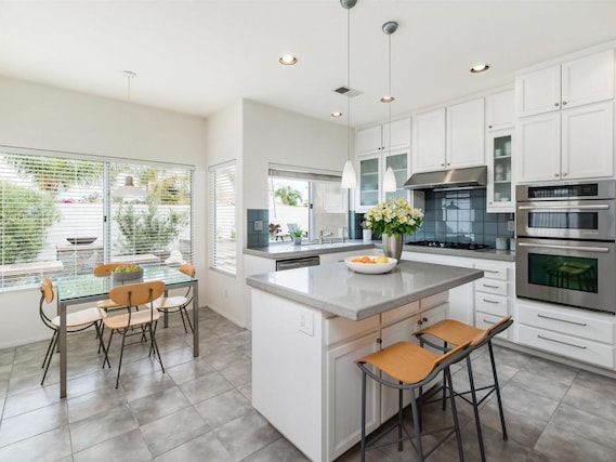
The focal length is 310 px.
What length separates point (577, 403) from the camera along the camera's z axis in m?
2.24

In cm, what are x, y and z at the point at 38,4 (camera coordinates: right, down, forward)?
(-181, -152, 211)

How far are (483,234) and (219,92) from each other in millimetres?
3640

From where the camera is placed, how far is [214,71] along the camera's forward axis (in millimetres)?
3063

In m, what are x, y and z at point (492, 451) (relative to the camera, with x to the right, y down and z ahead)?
(1.07, 1.28, 1.78)

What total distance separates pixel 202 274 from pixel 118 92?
2.52 metres

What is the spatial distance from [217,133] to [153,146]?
2.75 ft

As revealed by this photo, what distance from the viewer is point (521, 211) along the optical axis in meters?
2.92

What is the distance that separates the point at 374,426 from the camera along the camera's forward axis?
1843 millimetres

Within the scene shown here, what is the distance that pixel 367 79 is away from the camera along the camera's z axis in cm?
323

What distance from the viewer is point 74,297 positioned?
7.94ft

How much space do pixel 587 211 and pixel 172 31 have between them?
3.66 m

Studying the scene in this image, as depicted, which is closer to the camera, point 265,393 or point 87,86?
point 265,393

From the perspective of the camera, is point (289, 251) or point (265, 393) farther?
point (289, 251)

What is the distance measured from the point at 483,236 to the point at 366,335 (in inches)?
113

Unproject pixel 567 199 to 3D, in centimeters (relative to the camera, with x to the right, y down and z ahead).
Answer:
(226, -27, 265)

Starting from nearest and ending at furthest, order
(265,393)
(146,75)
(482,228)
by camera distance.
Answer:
(265,393)
(146,75)
(482,228)

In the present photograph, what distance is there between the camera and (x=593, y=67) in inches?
100

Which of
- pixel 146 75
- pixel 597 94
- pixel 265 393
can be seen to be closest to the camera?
pixel 265 393

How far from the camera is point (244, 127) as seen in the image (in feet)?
12.3

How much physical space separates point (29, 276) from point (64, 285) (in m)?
1.02

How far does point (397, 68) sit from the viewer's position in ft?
9.79

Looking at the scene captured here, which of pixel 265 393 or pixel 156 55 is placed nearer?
pixel 265 393
